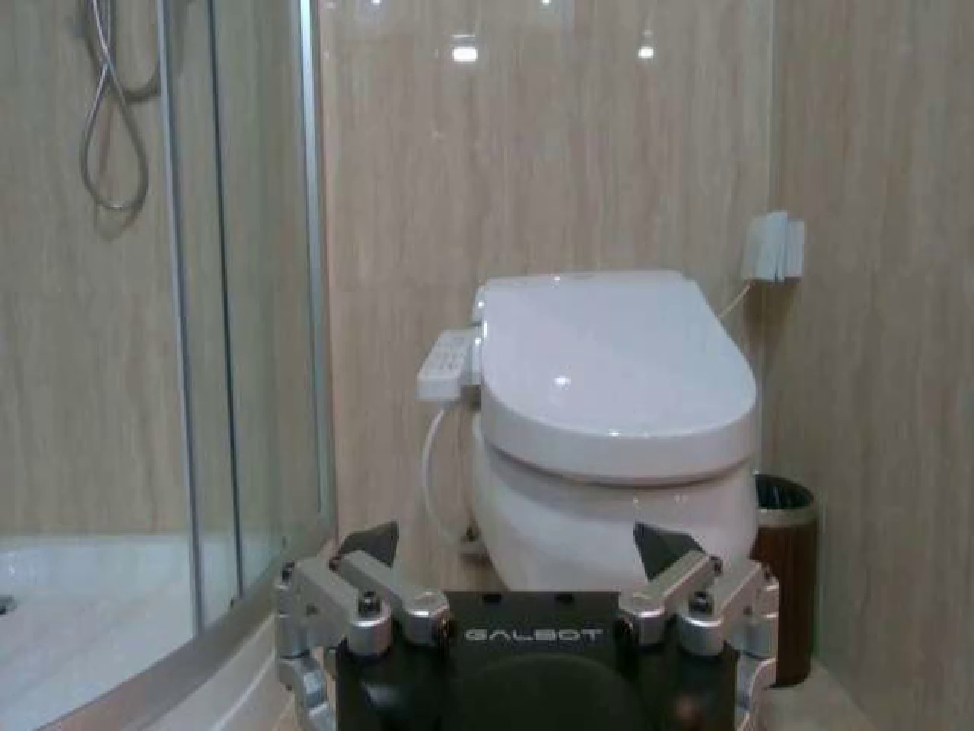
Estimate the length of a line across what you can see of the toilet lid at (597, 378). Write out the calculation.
Actual size ≈ 34.9 cm
Opposite edges: (482, 382), (750, 373)
Apparent size = √((750 - 482)² + (382 - 373)²) = 268 px
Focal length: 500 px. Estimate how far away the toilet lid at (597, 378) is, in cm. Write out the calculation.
Depth = focal length × actual size / apparent size = 500 × 34.9 / 268 = 65.1 cm
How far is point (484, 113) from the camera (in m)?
1.218
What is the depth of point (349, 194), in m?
1.228
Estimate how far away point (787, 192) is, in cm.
114.7
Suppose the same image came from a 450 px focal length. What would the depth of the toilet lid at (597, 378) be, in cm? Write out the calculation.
Depth = focal length × actual size / apparent size = 450 × 34.9 / 268 = 58.6 cm
